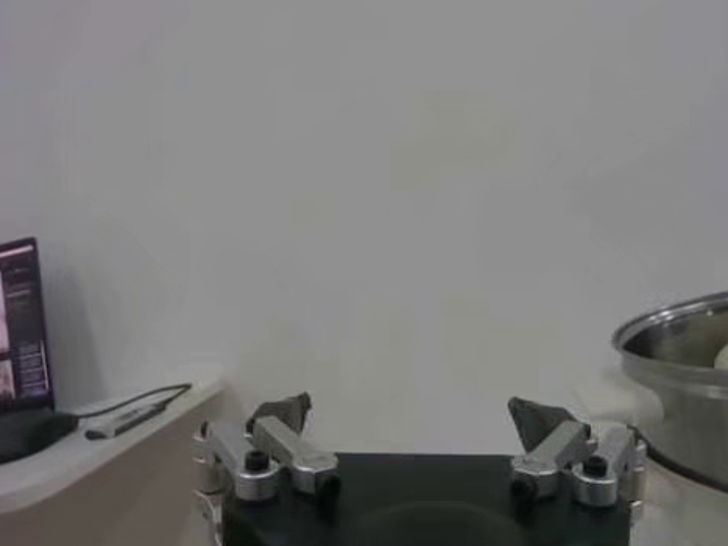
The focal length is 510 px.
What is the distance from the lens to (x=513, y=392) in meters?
0.670

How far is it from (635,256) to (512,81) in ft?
0.892

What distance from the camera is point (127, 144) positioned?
771mm

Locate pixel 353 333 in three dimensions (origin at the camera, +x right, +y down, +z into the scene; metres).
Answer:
(-0.014, 0.083, 0.711)

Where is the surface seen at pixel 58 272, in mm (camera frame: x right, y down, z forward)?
(-463, -1, 800)

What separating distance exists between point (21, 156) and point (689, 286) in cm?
96.9

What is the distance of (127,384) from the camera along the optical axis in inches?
30.86

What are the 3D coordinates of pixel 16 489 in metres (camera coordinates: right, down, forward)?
(-0.283, 0.176, 0.428)

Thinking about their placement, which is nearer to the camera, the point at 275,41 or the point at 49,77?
the point at 275,41

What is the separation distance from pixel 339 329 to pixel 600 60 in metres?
0.486

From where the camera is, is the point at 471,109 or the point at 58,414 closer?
the point at 58,414

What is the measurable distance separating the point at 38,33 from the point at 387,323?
0.684 m

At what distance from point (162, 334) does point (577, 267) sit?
59.2 centimetres

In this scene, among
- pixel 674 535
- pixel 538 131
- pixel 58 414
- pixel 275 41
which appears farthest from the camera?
pixel 275 41

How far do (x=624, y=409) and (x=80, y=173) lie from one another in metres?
0.789

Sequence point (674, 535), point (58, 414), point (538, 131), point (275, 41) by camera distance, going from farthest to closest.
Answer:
point (275, 41)
point (538, 131)
point (58, 414)
point (674, 535)

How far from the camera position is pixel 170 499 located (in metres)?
0.777

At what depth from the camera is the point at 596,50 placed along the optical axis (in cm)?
62.6

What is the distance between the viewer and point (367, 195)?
69.8 centimetres

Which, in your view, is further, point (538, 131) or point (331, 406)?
point (331, 406)

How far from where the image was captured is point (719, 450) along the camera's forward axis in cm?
28.3

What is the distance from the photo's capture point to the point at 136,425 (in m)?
0.554

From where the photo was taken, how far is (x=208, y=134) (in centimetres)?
74.4
